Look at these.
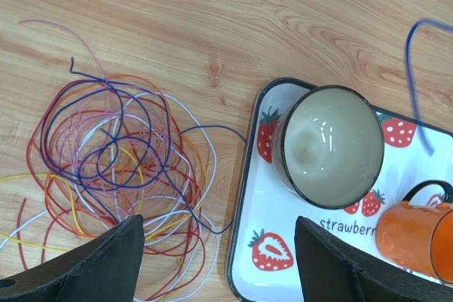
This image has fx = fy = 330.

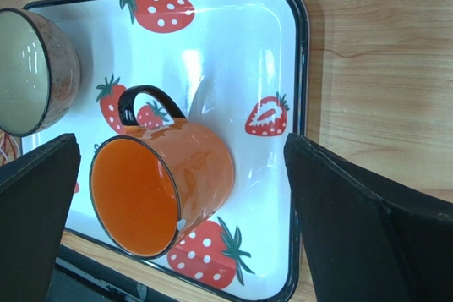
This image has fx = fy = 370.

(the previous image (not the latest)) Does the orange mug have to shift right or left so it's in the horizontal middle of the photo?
left
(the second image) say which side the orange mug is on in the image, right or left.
left
